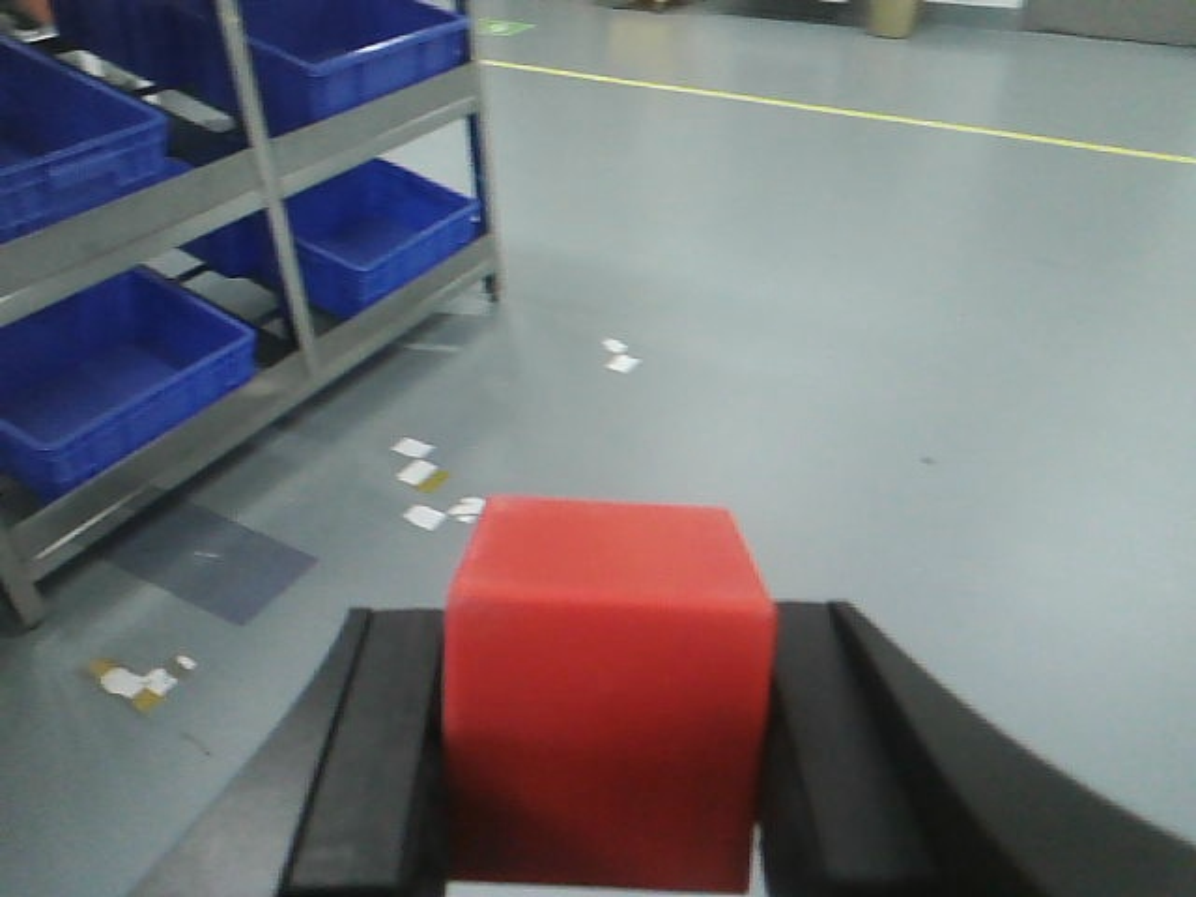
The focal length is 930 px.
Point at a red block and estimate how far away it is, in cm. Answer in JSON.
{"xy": [612, 626], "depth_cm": 9.4}
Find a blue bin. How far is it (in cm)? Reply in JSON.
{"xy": [118, 363], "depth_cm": 169.9}
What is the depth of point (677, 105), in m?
3.643
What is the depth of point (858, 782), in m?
0.089
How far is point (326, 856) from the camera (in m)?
0.074
